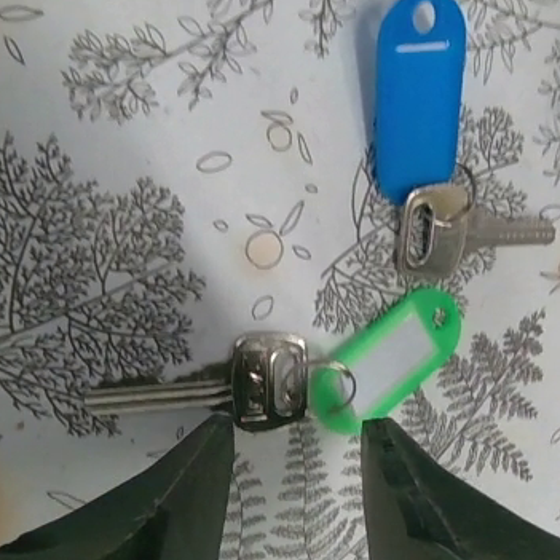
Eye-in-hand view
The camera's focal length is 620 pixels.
Trimming the image upward from its lower edge, which of the silver key near [444, 227] or the green tag near [388, 358] is the last to be trimmed off? -> the silver key
If this photo were printed and then turned round through a half circle, which side would the green tag near [388, 358] be on, right or left? -> left
If a hand at the photo's centre retreats from the silver key near [444, 227], does it go right or left? -> left
